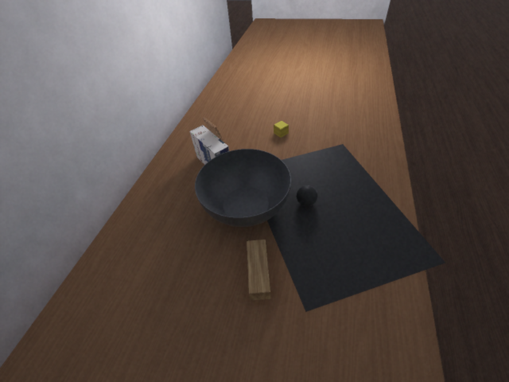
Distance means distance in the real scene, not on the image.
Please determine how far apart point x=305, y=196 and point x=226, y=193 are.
~15.9 centimetres
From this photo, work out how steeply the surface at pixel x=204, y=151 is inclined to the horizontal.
~89 degrees
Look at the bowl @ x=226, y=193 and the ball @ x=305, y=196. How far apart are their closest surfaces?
~2.3 centimetres
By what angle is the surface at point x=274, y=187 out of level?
~45 degrees
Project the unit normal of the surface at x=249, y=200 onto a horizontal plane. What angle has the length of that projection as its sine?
~0 degrees
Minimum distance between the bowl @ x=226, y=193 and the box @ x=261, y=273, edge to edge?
~2.4 centimetres
